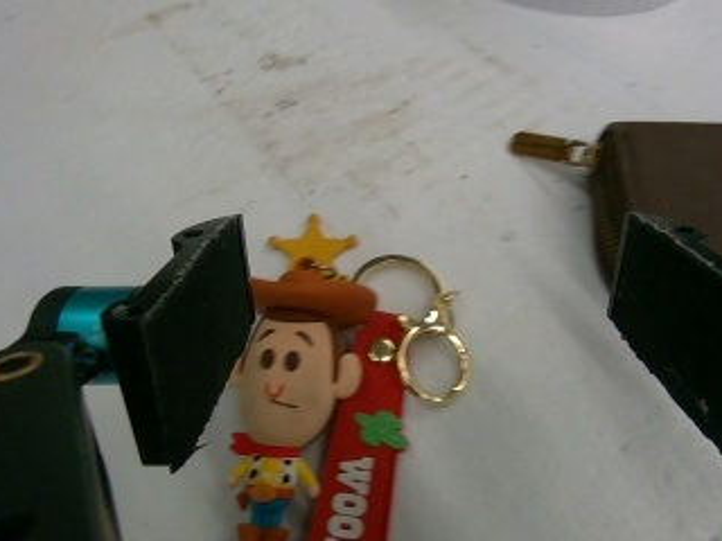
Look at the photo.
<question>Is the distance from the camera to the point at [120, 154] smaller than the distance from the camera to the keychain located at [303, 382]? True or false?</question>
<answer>False</answer>
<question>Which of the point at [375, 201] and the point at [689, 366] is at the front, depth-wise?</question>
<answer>Going with the point at [689, 366].</answer>
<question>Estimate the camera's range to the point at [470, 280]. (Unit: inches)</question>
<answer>Maybe 6.3 inches.</answer>
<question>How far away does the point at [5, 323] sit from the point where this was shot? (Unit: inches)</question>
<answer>Approximately 6.0 inches.</answer>
